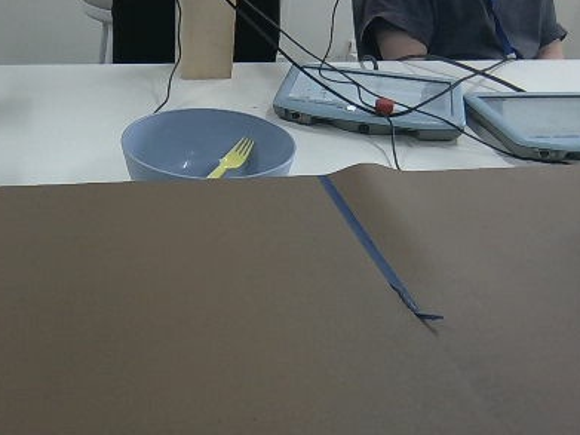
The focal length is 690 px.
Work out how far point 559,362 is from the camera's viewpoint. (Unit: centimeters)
Looks like 49.5 cm.
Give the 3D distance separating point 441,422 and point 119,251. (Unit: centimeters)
I get 27.9 cm.
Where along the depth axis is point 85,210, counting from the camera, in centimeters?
I'd estimate 60.1 cm.
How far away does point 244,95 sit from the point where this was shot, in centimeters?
Point 244,95 sits about 118.8 cm away.
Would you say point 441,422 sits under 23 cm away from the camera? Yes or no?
No.
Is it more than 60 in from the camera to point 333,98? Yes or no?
No.
